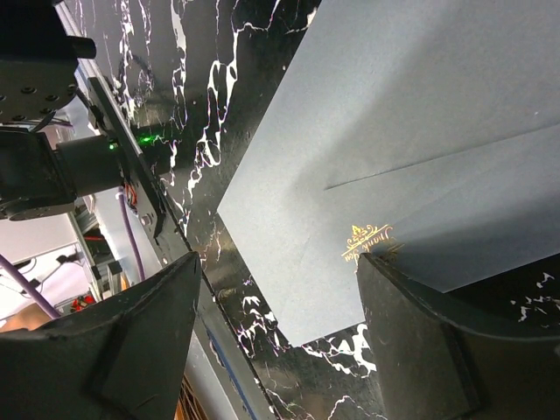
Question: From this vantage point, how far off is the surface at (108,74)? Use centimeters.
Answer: 36.6

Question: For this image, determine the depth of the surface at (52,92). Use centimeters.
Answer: 17.4

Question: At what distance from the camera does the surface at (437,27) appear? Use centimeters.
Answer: 9.6

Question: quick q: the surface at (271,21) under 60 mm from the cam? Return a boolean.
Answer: false

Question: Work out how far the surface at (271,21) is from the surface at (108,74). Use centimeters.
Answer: 29.2

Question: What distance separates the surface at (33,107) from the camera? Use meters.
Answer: 0.178

